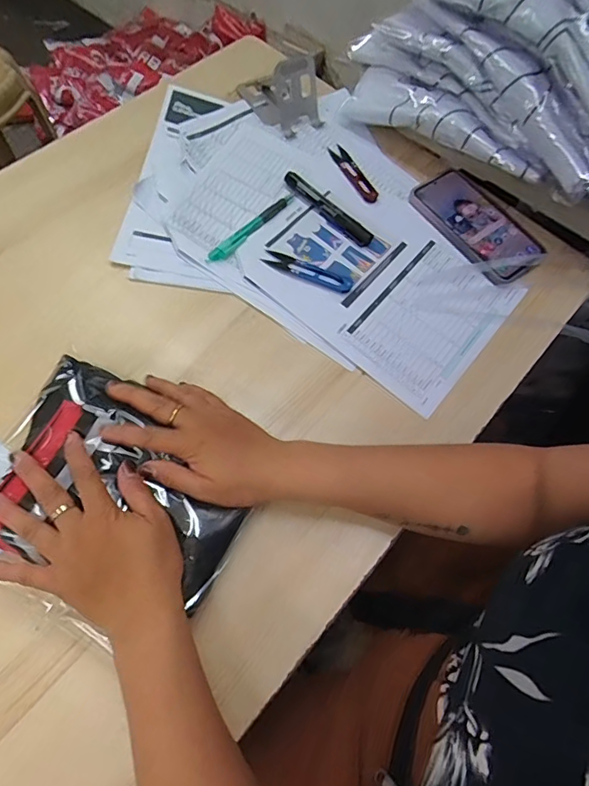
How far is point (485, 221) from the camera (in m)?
0.563
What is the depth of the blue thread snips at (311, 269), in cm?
52.8
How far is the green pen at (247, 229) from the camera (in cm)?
54.3
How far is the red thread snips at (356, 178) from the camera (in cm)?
59.8
